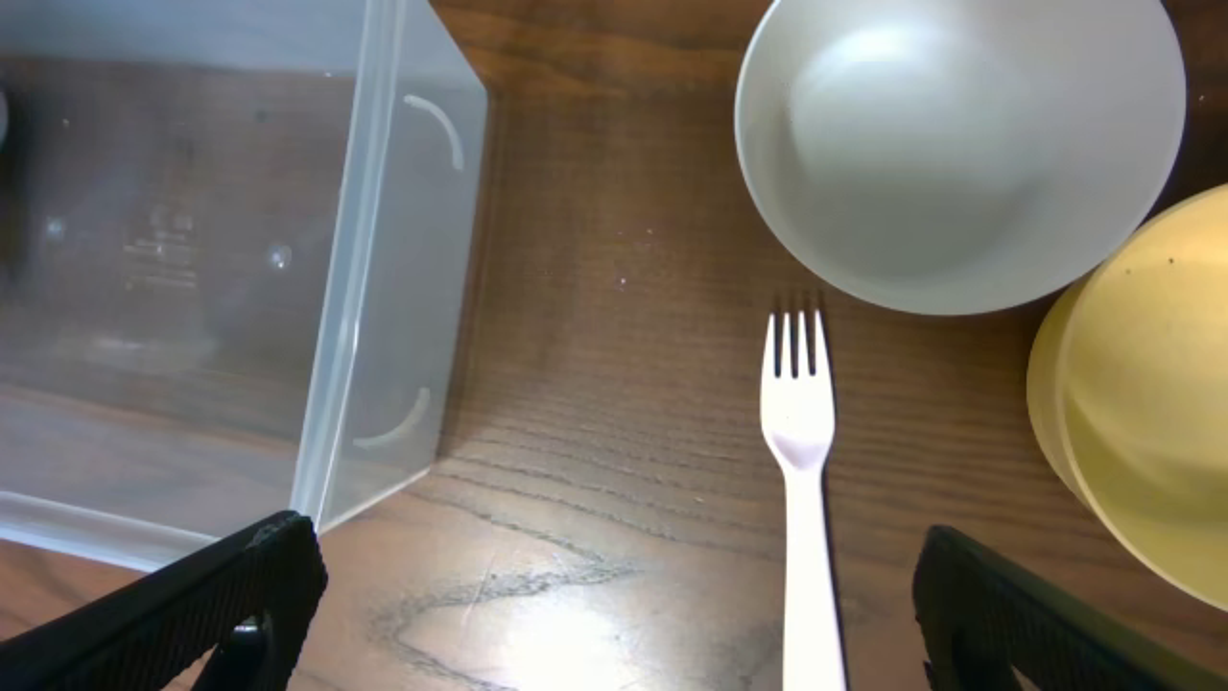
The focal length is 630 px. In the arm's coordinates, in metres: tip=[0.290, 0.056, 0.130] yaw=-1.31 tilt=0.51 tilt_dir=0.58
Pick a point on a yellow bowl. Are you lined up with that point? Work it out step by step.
Yellow bowl: pixel (1127, 367)
Going straight down, the gripper lands at: (675, 456)
Gap right in the picture ≈ 0.152 m
Gap up in the picture ≈ 0.034 m
Picture right, in the arm's axes = (cos(yaw), sin(yaw)) = (cos(-1.31), sin(-1.31)) = (0.258, -0.966)
Picture up, in the arm's axes = (-sin(yaw), cos(yaw)) = (0.966, 0.258)
Move = gap right * picture right + gap up * picture up = 0.152 * (0.258, -0.966) + 0.034 * (0.966, 0.258) = (0.072, -0.138) m
Target = tip + move = (0.290, 0.056) + (0.072, -0.138) = (0.362, -0.082) m
Length of the move = sqrt(0.072^2 + (-0.138)^2) = 0.156 m
Lined up (within 0.02 m)? 0.156 >= 0.02, so no
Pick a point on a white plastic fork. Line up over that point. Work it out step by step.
White plastic fork: pixel (795, 394)
Going straight down, the gripper lands at: (675, 456)
Gap right in the picture ≈ 0.044 m
Gap up in the picture ≈ 0.024 m
Picture right, in the arm's axes = (cos(yaw), sin(yaw)) = (cos(-1.31), sin(-1.31)) = (0.258, -0.966)
Picture up, in the arm's axes = (-sin(yaw), cos(yaw)) = (0.966, 0.258)
Move = gap right * picture right + gap up * picture up = 0.044 * (0.258, -0.966) + 0.024 * (0.966, 0.258) = (0.035, -0.036) m
Target = tip + move = (0.290, 0.056) + (0.035, -0.036) = (0.325, 0.020) m
Length of the move = sqrt(0.035^2 + (-0.036)^2) = 0.050 m
Already lined up (within 0.02 m)? 0.050 >= 0.02, so no
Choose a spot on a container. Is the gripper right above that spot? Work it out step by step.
Container: pixel (240, 152)
Going straight down, the gripper lands at: (675, 456)
Gap right in the picture ≈ -0.187 m
Gap up in the picture ≈ 0.125 m
Picture right, in the arm's axes = (cos(yaw), sin(yaw)) = (cos(-1.31), sin(-1.31)) = (0.258, -0.966)
Picture up, in the arm's axes = (-sin(yaw), cos(yaw)) = (0.966, 0.258)
Move = gap right * picture right + gap up * picture up = -0.187 * (0.258, -0.966) + 0.125 * (0.966, 0.258) = (0.073, 0.213) m
Target = tip + move = (0.290, 0.056) + (0.073, 0.213) = (0.363, 0.269) m
Length of the move = sqrt(0.073^2 + 0.213^2) = 0.225 m
Lined up (within 0.02 m)? 0.225 >= 0.02, so no
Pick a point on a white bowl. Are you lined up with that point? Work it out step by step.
White bowl: pixel (956, 125)
Going straight down, the gripper lands at: (675, 456)
Gap right in the picture ≈ 0.100 m
Gap up in the picture ≈ 0.119 m
Picture right, in the arm's axes = (cos(yaw), sin(yaw)) = (cos(-1.31), sin(-1.31)) = (0.258, -0.966)
Picture up, in the arm's axes = (-sin(yaw), cos(yaw)) = (0.966, 0.258)
Move = gap right * picture right + gap up * picture up = 0.100 * (0.258, -0.966) + 0.119 * (0.966, 0.258) = (0.141, -0.066) m
Target = tip + move = (0.290, 0.056) + (0.141, -0.066) = (0.431, -0.010) m
Length of the move = sqrt(0.141^2 + (-0.066)^2) = 0.156 m
Lined up (within 0.02 m)? 0.156 >= 0.02, so no
